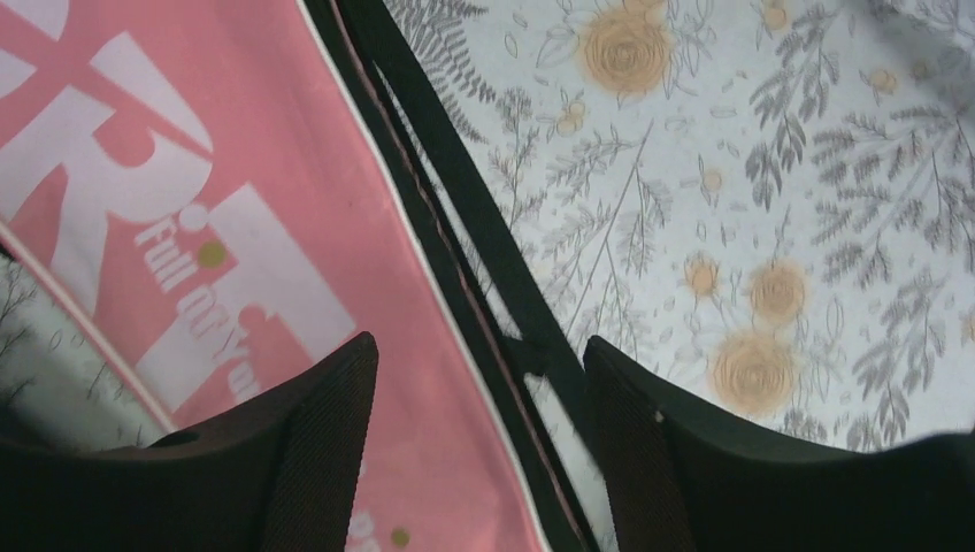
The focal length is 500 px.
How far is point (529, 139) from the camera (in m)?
0.245
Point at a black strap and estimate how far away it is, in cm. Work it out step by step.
Pixel: (377, 37)
Edges: (464, 225), (496, 207)
Apparent size = sqrt((496 - 464)^2 + (225 - 207)^2) = 37 px
Physical size: about 1.8 cm
Depth = focal length * physical size / apparent size = 500 * 1.8 / 37 = 24.3 cm
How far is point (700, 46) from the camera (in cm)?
24.7
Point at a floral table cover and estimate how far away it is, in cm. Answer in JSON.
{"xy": [719, 144], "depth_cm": 24.5}
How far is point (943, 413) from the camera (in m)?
0.241
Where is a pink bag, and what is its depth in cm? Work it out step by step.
Pixel: (205, 209)
Edges: (116, 370), (428, 202)
Apparent size = sqrt((428 - 116)^2 + (370 - 202)^2) = 354 px
Physical size: about 17.0 cm
Depth = focal length * physical size / apparent size = 500 * 17.0 / 354 = 24.0 cm
